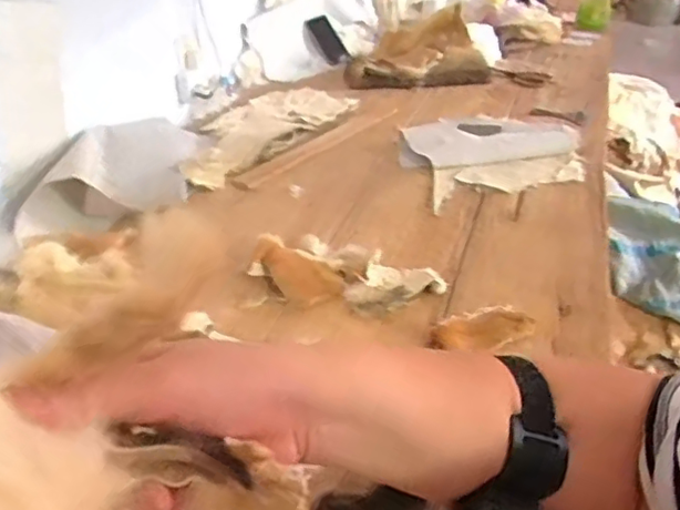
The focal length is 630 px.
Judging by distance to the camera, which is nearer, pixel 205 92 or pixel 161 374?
pixel 161 374

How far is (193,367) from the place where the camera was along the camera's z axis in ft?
0.905

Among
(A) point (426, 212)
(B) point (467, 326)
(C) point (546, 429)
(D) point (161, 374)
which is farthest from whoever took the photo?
(A) point (426, 212)

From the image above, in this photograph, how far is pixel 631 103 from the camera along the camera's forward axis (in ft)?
6.327

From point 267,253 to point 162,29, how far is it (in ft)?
2.306

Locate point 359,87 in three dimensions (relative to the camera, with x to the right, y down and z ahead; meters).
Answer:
(0.047, -0.403, 1.521)

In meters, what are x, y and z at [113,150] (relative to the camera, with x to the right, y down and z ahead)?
(-0.412, -0.190, 1.152)

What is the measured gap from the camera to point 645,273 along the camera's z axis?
180.4 centimetres

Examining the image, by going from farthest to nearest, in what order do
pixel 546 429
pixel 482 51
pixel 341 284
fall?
1. pixel 482 51
2. pixel 341 284
3. pixel 546 429

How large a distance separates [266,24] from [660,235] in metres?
1.256

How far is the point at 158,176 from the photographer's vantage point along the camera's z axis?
117.7 centimetres

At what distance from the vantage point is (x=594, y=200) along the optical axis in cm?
103.6

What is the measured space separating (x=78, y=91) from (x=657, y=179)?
162.0cm

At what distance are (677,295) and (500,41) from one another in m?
0.841

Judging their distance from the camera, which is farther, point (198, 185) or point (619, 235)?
point (619, 235)

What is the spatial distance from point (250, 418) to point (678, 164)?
2014mm

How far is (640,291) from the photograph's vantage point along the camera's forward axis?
178.3 centimetres

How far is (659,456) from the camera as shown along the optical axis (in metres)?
0.324

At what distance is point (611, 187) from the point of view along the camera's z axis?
6.002 ft

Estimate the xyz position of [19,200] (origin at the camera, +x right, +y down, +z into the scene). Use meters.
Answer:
(-0.524, -0.090, 1.036)

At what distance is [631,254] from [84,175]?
4.825 feet

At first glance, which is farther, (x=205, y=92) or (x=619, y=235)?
(x=619, y=235)

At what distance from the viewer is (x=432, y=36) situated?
5.138 feet
